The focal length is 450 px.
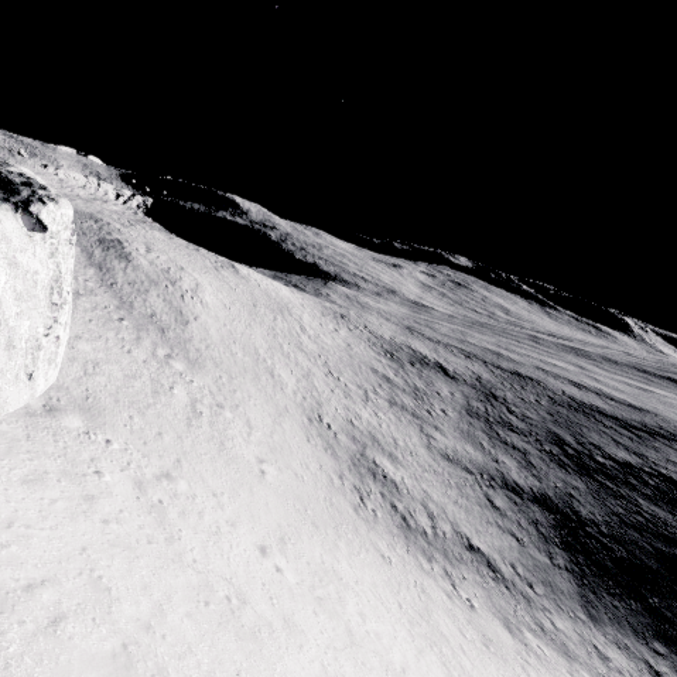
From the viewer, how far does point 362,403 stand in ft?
150

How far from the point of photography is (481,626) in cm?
2476

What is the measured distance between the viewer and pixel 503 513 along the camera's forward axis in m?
39.1

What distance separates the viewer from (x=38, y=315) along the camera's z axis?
1687cm

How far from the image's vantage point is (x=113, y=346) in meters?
26.5

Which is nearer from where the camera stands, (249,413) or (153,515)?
(153,515)

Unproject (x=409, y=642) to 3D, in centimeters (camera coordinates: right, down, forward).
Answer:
(303, 1305, 1871)

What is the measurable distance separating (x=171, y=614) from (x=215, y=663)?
1594 mm

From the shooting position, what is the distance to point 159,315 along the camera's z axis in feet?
113

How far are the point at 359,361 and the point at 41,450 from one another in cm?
4522

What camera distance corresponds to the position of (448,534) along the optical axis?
3282 centimetres

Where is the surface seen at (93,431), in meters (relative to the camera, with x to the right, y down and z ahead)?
(-9.55, 3.72, 17.65)

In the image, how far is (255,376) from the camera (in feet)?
120

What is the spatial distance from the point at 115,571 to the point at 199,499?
24.5 ft

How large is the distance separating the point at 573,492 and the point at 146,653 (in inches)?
1894

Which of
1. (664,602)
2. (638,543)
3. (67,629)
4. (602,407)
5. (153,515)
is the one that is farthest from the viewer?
(602,407)

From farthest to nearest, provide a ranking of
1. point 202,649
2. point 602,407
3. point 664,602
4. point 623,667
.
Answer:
point 602,407, point 664,602, point 623,667, point 202,649

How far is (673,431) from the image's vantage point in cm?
7363

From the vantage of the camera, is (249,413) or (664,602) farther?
(664,602)

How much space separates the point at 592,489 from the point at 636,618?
1734cm

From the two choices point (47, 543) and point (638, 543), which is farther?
point (638, 543)

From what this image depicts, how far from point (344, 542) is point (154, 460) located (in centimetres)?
1159

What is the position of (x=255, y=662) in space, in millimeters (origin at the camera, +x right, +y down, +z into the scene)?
(-2067, 8097, 10919)
